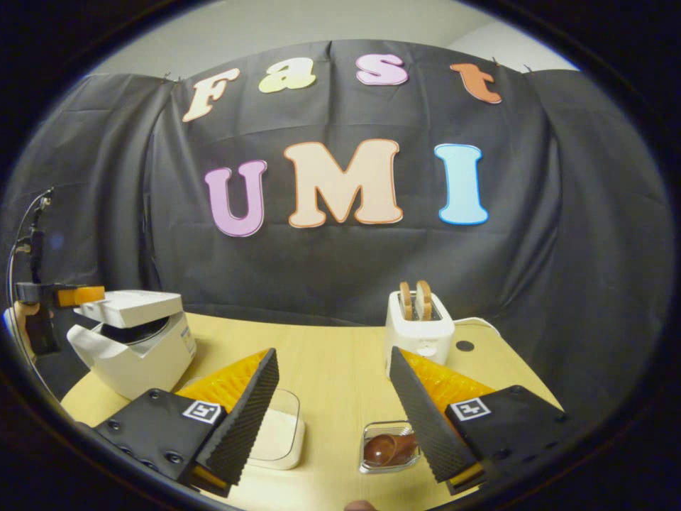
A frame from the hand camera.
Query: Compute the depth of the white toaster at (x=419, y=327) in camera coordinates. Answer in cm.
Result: From the lens, the white toaster at (x=419, y=327) is about 39.1 cm away.
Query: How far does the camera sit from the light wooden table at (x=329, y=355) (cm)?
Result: Relative to the camera, the light wooden table at (x=329, y=355) sits at a depth of 53.7 cm.
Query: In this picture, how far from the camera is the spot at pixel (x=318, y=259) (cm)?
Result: Measured from the camera, the spot at pixel (x=318, y=259) is 77.4 cm away.
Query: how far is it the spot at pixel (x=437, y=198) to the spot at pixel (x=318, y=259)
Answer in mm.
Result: A straight line from the spot at pixel (x=437, y=198) to the spot at pixel (x=318, y=259) would be 458 mm long.
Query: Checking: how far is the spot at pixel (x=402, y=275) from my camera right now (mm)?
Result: From where the picture was taken, the spot at pixel (x=402, y=275) is about 743 mm away.
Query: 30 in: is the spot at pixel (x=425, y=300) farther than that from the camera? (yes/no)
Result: no
